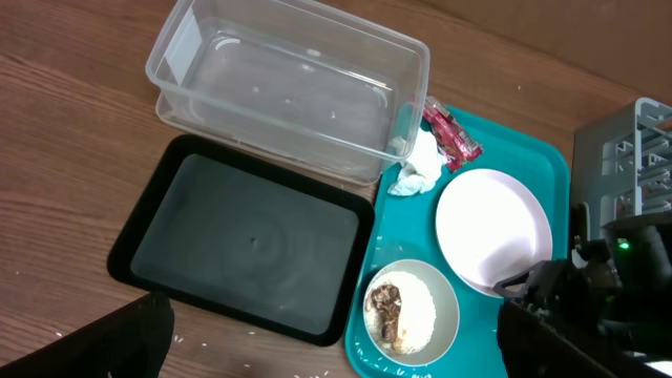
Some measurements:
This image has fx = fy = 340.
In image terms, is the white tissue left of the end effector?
Nope
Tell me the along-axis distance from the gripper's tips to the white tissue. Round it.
15 inches
